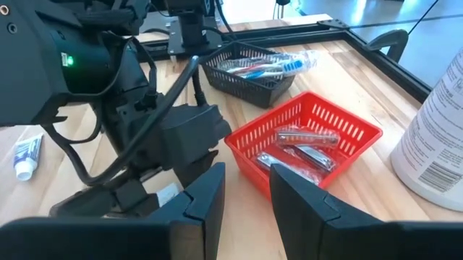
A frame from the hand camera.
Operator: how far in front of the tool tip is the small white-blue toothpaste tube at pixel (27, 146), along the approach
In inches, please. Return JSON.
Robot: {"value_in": 8.6}
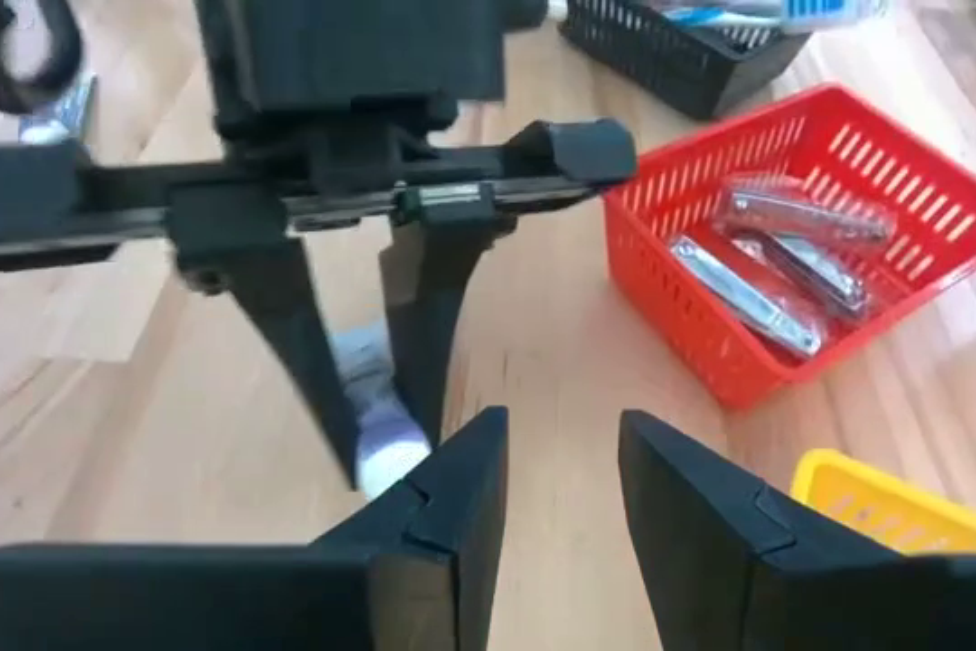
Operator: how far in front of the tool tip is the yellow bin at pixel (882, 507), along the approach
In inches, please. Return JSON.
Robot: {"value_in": 1.9}
